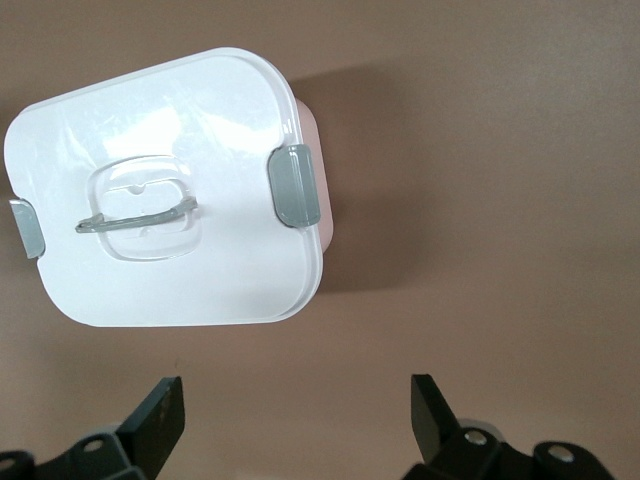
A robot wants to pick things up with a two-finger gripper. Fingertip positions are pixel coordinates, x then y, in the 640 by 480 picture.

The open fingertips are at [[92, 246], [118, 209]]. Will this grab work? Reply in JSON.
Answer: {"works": true}

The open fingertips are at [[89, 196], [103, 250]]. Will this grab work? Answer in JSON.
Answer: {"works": true}

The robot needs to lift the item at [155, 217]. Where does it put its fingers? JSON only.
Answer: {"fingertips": [[132, 205], [140, 236]]}

